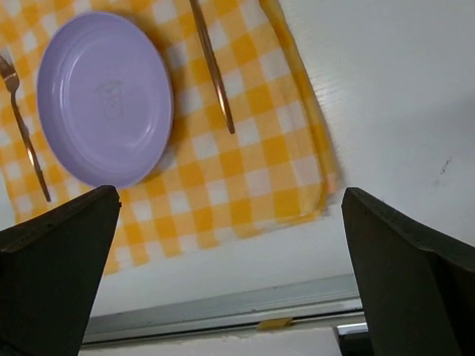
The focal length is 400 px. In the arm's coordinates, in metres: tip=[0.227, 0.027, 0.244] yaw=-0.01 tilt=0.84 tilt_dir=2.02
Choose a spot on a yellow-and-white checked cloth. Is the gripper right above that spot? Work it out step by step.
Yellow-and-white checked cloth: pixel (220, 187)
Spot straight below the gripper: (352, 134)
Error right in the image ≈ -0.129 m
Error up in the image ≈ -0.061 m
Image right, in the arm's axes = (cos(yaw), sin(yaw)) = (cos(-0.01), sin(-0.01)) = (1.000, -0.010)
Image up, in the arm's axes = (-sin(yaw), cos(yaw)) = (0.010, 1.000)
Move = error right · image right + error up · image up = -0.129 · (1.000, -0.010) + (-0.061) · (0.010, 1.000) = (-0.130, -0.060) m
Goal = tip + move = (0.227, 0.027) + (-0.130, -0.060) = (0.097, -0.033) m
Length of the move = √((-0.130)² + (-0.060)²) = 0.143 m
Lined up (within 0.02 m)? 0.143 ≥ 0.02, so no
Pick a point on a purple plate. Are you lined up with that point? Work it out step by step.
Purple plate: pixel (105, 96)
Spot straight below the gripper: (352, 134)
Error right in the image ≈ -0.282 m
Error up in the image ≈ 0.031 m
Image right, in the arm's axes = (cos(yaw), sin(yaw)) = (cos(-0.01), sin(-0.01)) = (1.000, -0.010)
Image up, in the arm's axes = (-sin(yaw), cos(yaw)) = (0.010, 1.000)
Move = error right · image right + error up · image up = -0.282 · (1.000, -0.010) + 0.031 · (0.010, 1.000) = (-0.282, 0.034) m
Goal = tip + move = (0.227, 0.027) + (-0.282, 0.034) = (-0.055, 0.061) m
Length of the move = √((-0.282)² + 0.034²) = 0.284 m
Lined up (within 0.02 m)? 0.284 ≥ 0.02, so no
